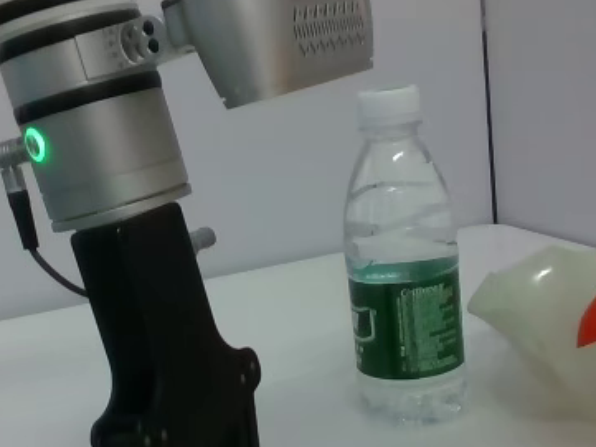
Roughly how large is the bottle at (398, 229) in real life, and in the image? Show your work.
Physical size ≈ 17.5 cm
Endpoints: (385, 90), (418, 421)
Apparent size = √((418 − 385)² + (421 − 90)²) = 333 px
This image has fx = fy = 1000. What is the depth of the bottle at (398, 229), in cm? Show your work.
Distance from the camera = focal length × physical size ÷ apparent size = 1000 × 17.5 ÷ 333 = 52.6 cm
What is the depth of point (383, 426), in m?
0.547
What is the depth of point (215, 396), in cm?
38.5
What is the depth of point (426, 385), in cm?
52.9
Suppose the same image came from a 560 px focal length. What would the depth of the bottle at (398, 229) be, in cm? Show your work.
Distance from the camera = focal length × physical size ÷ apparent size = 560 × 17.5 ÷ 333 = 29.4 cm
